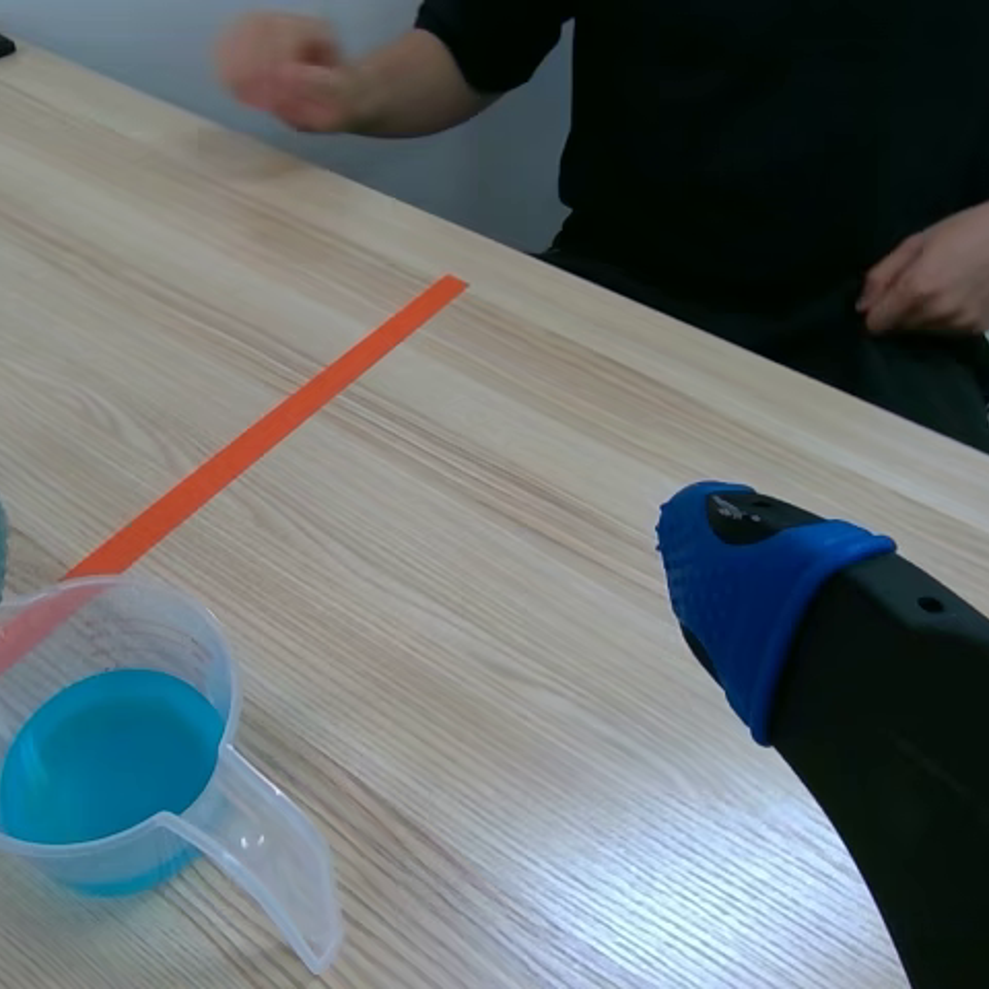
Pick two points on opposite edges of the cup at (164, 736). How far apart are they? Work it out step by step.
Real span ≈ 10.4 cm
Endpoints: (111, 895), (207, 612)
Span in the image = sqrt((207 - 111)^2 + (895 - 612)^2) = 299 px
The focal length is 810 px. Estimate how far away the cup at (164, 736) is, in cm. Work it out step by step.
Distance from the camera = focal length * real span / span in the image = 810 * 10.4 / 299 = 28.2 cm
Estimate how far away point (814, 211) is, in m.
0.710
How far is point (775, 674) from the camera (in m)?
0.091
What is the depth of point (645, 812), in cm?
33.1
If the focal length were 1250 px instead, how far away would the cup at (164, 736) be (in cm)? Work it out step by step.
Distance from the camera = focal length * real span / span in the image = 1250 * 10.4 / 299 = 43.5 cm
